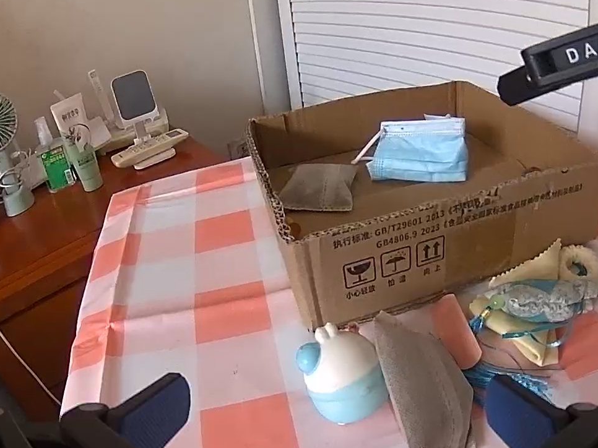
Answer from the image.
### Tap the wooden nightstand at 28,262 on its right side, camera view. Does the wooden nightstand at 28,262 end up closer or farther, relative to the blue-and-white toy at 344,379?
farther

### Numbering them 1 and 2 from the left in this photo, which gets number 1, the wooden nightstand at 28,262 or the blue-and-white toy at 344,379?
the wooden nightstand

